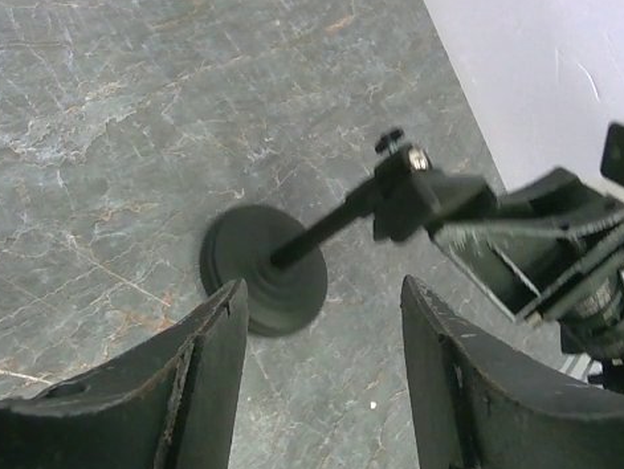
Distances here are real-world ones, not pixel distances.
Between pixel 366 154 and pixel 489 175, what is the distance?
290mm

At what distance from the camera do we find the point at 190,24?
0.464m

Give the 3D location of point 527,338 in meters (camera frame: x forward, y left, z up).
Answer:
(0.712, -0.300, -0.144)

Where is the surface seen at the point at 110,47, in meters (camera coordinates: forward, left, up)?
(0.401, 0.156, 0.145)

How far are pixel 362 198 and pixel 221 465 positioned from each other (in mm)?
227

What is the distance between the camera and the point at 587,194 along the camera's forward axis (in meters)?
0.336

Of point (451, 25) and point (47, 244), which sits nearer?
point (47, 244)

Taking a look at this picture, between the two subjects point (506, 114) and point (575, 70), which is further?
point (506, 114)

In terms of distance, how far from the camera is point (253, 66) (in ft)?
1.654

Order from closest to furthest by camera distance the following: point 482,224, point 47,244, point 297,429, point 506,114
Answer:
point 482,224, point 47,244, point 297,429, point 506,114

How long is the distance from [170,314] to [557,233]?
10.30 inches

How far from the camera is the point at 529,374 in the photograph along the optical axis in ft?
0.262

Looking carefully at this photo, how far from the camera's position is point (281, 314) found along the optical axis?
0.421m

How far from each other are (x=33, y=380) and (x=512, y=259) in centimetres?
29.2

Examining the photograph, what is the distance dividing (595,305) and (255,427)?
0.256 metres

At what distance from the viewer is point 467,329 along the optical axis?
10.2cm

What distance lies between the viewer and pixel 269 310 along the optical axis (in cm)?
41.2

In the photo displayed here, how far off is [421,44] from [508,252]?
543mm

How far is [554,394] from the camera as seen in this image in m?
0.068

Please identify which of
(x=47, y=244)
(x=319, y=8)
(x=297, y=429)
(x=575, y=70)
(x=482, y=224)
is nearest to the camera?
(x=482, y=224)

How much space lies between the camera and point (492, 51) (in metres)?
0.809

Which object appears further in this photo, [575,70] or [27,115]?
[575,70]

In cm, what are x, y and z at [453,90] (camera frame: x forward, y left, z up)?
(79.2, -22.0, 22.3)
